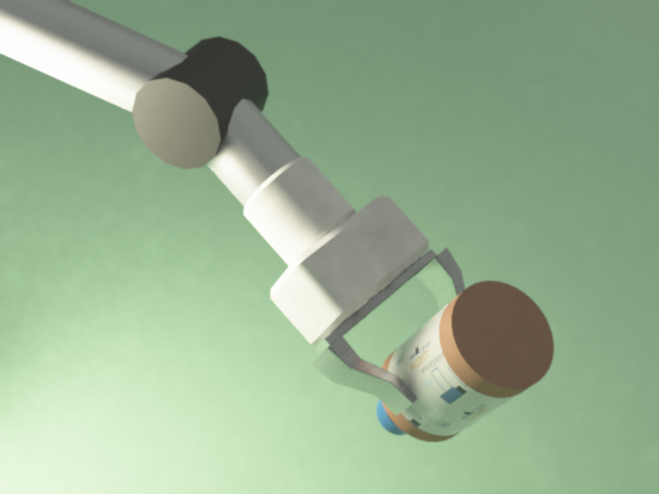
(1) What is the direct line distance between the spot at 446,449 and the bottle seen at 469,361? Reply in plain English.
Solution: Best guess: 0.408 m.
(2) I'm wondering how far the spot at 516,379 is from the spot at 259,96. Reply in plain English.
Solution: The distance is about 0.247 m.
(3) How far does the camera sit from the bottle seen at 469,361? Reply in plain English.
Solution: Looks like 0.611 m.
